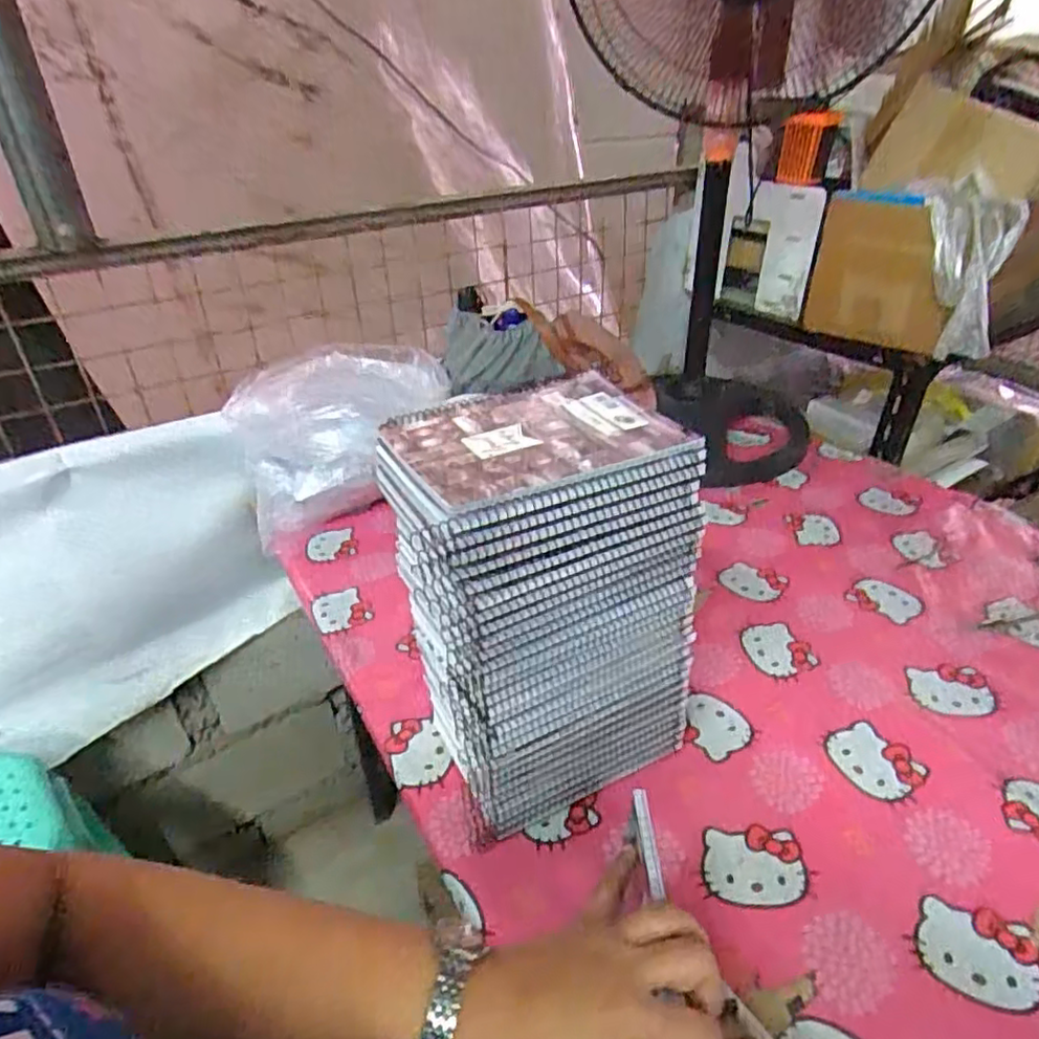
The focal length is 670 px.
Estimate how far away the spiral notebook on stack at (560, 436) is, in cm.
49.5
